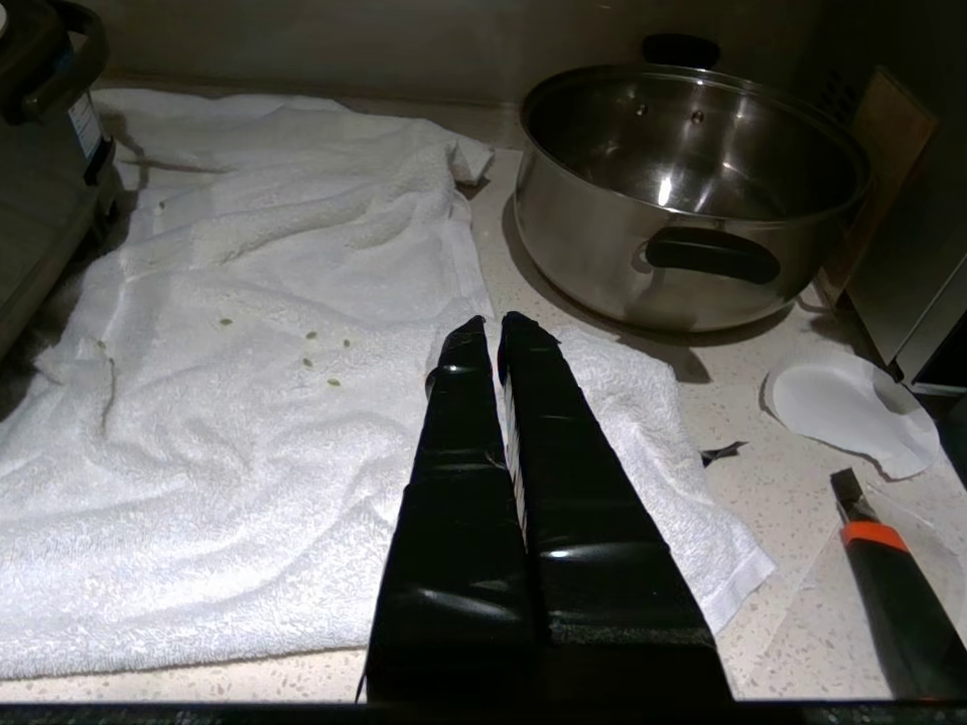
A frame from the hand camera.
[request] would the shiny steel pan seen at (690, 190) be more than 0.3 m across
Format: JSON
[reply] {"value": false}
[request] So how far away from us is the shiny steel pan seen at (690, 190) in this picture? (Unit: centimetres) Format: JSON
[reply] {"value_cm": 57.6}
